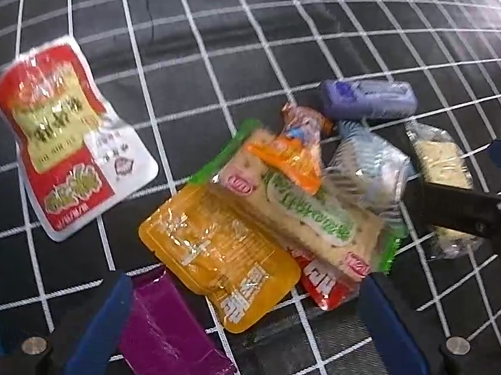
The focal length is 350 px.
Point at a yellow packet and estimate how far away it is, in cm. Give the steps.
Position in the image: (217, 254)
Opposite edges: (169, 199), (272, 307)
Apparent span = sqrt((272 - 169)^2 + (307 - 199)^2) = 149 px
True span: about 8.8 cm
Distance = focal length * true span / apparent span = 350 * 8.8 / 149 = 20.7 cm
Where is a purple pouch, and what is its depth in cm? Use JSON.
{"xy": [164, 345], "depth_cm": 17.7}
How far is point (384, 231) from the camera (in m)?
0.20
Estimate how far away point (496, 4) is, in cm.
38.2
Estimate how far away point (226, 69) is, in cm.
25.1
